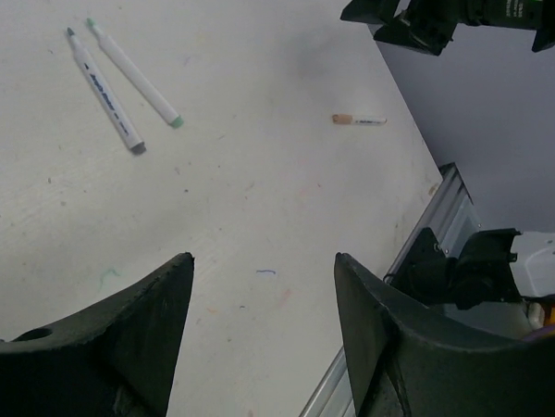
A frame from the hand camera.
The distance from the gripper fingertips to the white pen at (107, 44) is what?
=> ~26.6 cm
